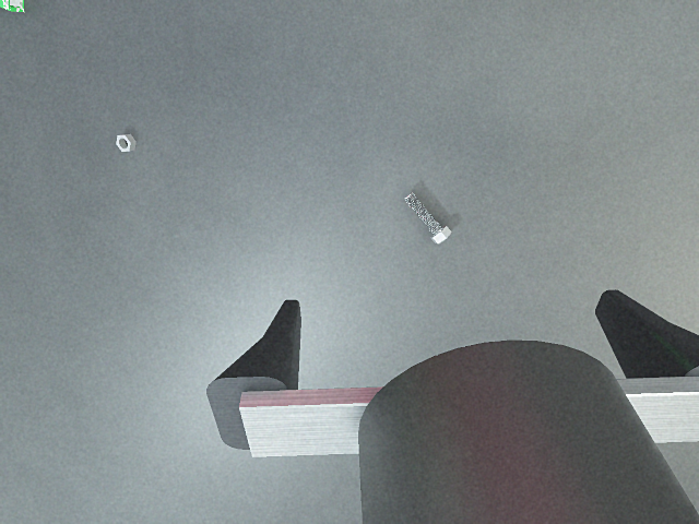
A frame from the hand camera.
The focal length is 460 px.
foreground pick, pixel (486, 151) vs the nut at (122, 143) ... Pixel (486, 151)
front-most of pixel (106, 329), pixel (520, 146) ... Pixel (520, 146)
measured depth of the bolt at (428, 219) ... 0.237 metres
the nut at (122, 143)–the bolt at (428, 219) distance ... 0.193 metres
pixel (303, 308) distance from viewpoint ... 0.292 metres
